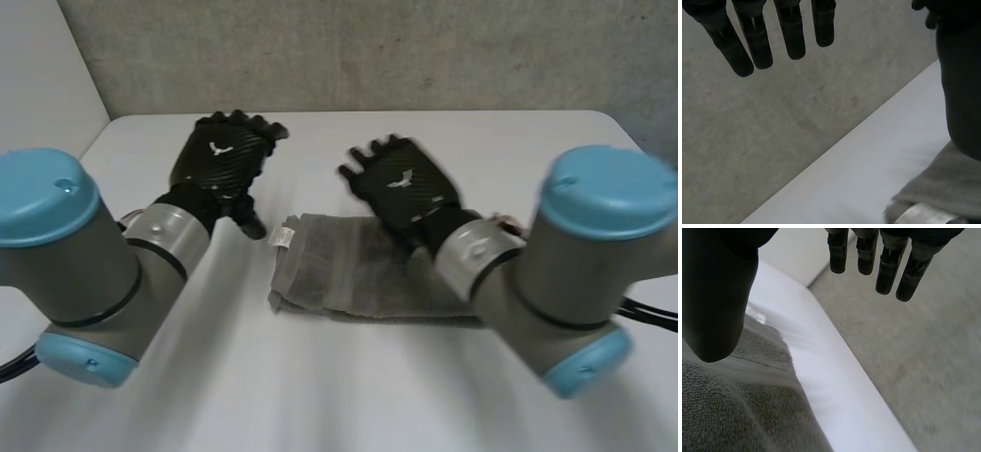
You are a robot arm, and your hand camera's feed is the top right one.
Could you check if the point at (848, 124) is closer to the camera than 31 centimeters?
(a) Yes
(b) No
b
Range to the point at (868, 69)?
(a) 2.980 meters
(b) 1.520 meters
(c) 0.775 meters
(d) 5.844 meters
c
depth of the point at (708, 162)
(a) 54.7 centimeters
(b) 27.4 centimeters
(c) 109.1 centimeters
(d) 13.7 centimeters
a
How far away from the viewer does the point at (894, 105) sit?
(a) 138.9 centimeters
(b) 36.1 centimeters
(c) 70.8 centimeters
c
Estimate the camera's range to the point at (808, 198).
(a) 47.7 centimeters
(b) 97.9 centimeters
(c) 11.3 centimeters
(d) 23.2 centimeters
a
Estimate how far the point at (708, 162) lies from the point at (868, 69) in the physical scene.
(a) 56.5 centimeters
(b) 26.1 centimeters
a
